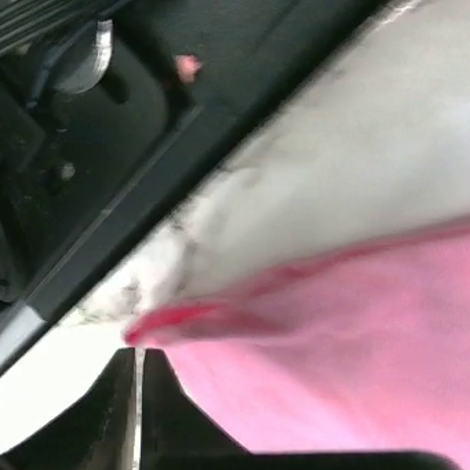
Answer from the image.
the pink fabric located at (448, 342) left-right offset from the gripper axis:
7.2 centimeters right.
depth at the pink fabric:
12.3 centimeters.
